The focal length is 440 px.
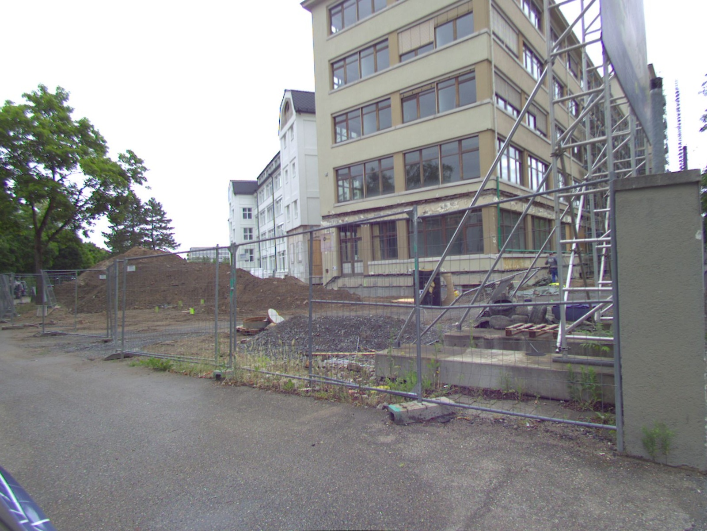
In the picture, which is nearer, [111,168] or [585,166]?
[111,168]

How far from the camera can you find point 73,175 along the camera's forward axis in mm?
24501

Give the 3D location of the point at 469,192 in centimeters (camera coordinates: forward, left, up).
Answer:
(2525, -665, 405)

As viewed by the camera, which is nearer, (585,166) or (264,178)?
(585,166)

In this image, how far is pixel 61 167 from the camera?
72.2 ft

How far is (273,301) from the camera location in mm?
19995

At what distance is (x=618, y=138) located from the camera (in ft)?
14.6

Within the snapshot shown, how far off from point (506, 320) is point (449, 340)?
118cm

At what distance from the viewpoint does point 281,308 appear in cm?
1933

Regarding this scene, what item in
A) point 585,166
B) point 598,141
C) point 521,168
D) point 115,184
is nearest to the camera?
point 598,141

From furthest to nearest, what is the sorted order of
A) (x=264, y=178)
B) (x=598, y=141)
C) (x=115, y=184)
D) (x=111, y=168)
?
(x=264, y=178) → (x=111, y=168) → (x=115, y=184) → (x=598, y=141)

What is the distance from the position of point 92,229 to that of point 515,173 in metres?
26.2

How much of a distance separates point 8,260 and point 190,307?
52.6 m

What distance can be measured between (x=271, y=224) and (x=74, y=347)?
203 feet

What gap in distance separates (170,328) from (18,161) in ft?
55.2

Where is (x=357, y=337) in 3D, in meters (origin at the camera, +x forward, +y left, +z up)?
(8.72, -0.08, -1.39)

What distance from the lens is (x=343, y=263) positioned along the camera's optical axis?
31.8 meters

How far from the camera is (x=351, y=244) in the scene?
103 ft

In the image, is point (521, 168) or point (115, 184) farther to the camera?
point (521, 168)

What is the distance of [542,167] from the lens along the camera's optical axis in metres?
32.8

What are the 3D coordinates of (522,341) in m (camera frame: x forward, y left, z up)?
(6.60, -2.53, -1.10)

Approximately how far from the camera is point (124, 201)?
897 inches

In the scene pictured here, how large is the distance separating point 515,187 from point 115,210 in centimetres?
2285
